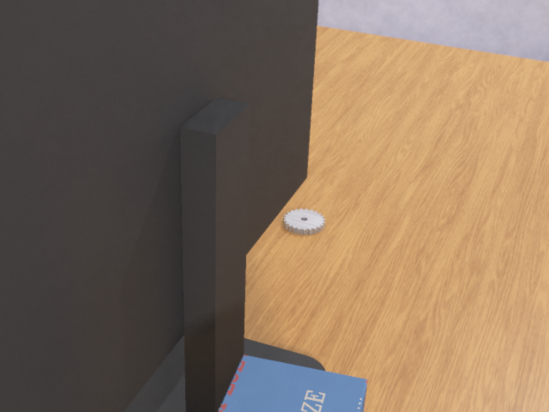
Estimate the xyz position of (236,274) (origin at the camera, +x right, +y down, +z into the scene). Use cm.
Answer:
(-2.8, 5.0, 59.6)

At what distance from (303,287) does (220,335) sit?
0.27 m

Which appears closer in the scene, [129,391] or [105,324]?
[105,324]

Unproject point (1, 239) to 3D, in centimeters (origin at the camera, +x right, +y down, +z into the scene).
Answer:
(-12.3, 1.5, 36.3)

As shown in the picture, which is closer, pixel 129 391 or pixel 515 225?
pixel 129 391

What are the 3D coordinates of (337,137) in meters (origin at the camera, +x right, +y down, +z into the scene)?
(0.092, -0.099, 1.180)

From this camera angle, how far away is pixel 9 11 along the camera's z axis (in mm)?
336

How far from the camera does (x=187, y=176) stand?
526 millimetres

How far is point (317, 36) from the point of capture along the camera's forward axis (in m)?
1.59

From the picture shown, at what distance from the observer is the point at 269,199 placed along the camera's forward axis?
2.366 ft

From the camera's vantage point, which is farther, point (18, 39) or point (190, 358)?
point (190, 358)

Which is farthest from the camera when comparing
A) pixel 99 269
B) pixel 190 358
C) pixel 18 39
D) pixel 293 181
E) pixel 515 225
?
pixel 515 225

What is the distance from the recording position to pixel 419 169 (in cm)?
110.0

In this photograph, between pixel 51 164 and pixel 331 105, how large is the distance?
931 millimetres

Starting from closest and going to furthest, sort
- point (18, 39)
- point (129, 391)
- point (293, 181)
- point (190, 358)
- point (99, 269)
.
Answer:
point (18, 39), point (99, 269), point (129, 391), point (190, 358), point (293, 181)

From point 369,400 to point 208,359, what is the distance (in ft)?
0.59

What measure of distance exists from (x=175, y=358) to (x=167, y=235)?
22.9 centimetres

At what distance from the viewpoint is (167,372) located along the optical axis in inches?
28.02

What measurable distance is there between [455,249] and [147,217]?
515 mm

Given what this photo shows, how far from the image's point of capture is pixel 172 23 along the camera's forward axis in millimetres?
475

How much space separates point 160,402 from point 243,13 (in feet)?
1.07

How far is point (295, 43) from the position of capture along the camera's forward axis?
27.42 inches

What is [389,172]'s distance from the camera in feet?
3.58
